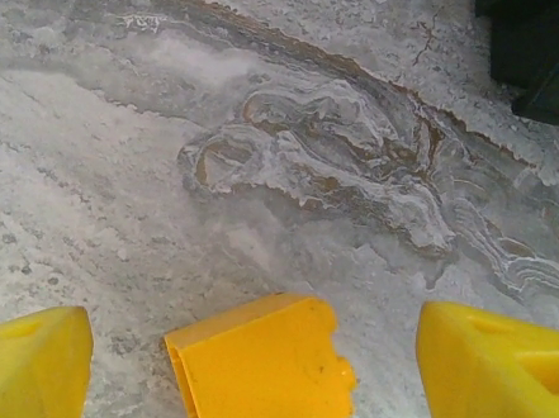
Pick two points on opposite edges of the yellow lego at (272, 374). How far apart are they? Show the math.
True size ≈ 3.9 cm
Opposite edges: (191, 405), (335, 351)
Size in the image = √((335 - 191)² + (405 - 351)²) = 154 px
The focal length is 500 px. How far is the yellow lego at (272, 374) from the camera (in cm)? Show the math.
Depth = focal length × true size / size in the image = 500 × 3.9 / 154 = 12.7 cm
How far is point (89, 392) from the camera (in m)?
0.140
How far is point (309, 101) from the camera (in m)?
0.182
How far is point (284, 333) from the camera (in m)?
0.129
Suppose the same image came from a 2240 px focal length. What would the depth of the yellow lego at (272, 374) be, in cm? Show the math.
Depth = focal length × true size / size in the image = 2240 × 3.9 / 154 = 56.7 cm
